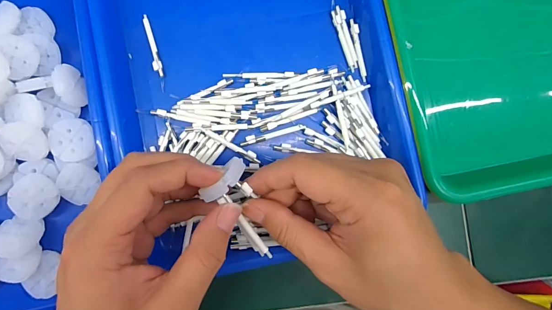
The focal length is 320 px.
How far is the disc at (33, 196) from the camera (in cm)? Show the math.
Endpoints: (7, 196), (60, 196)
True size ≈ 4.4 cm
Size in the image = 60 - 7 = 53 px
Depth = focal length * true size / size in the image = 320 * 4.4 / 53 = 26.6 cm
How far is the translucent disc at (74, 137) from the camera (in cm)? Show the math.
Endpoints: (48, 140), (94, 140)
True size ≈ 3.9 cm
Size in the image = 94 - 48 = 46 px
Depth = focal length * true size / size in the image = 320 * 3.9 / 46 = 27.1 cm
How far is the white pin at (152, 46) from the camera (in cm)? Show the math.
Endpoints: (143, 14), (161, 78)
True size ≈ 6.1 cm
Size in the image = sqrt((161 - 143)^2 + (78 - 14)^2) = 66 px
Depth = focal length * true size / size in the image = 320 * 6.1 / 66 = 29.6 cm
